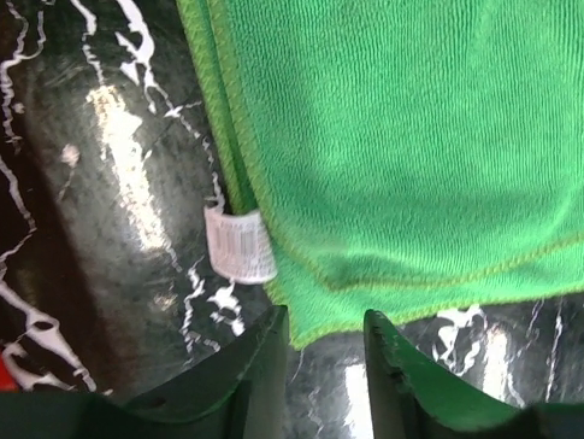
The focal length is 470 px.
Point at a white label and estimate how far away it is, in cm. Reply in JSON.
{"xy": [237, 239], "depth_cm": 15.5}
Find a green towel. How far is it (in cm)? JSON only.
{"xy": [446, 138], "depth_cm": 15.9}
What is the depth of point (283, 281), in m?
0.173
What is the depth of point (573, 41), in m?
0.152
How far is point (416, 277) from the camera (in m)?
0.182
